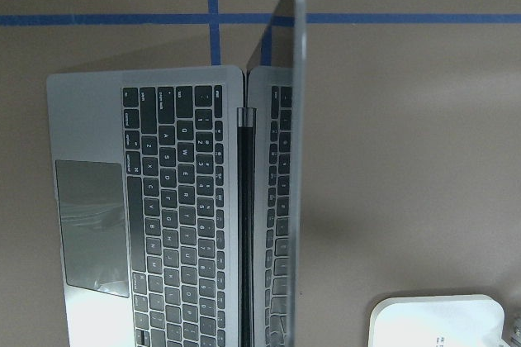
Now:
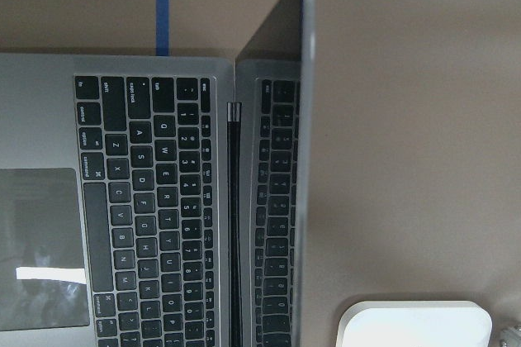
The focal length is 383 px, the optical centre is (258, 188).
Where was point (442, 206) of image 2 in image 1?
[452, 216]
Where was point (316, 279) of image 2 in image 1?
[349, 281]
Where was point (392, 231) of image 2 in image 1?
[410, 239]
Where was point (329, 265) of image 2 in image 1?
[359, 269]
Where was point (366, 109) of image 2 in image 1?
[380, 143]
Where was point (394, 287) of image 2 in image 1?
[415, 285]
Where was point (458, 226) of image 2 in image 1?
[467, 232]
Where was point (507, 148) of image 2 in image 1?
[505, 164]
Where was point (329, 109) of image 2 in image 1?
[350, 146]
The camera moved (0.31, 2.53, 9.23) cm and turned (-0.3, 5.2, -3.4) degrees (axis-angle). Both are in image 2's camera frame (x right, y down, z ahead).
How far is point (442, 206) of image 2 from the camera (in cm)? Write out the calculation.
Same point in image 1: (452, 216)
Lens distortion: small
Corrected for the turn = (452, 216) rotated by (0.3, -5.2, 3.4) degrees = (408, 223)
Shift in x = 408 - 442 = -34 px
Pixels from centre = 408 - 258 = 150 px
Depth = (focal length * move right - pixels from centre * move ahead) / shift = (383 * 0.31 - 150 * 9.23) / (-34) = (118.73 - 1384.5) / (-34) = -1265.77 / (-34) = 37.2 cm
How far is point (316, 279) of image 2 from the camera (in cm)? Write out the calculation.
Same point in image 1: (349, 281)
Lens distortion: small
Corrected for the turn = (349, 281) rotated by (0.3, -5.2, 3.4) degrees = (307, 281)
Shift in x = 307 - 316 = -9 px, too small to triangulate
Estimated depth ~ 36.4 cm
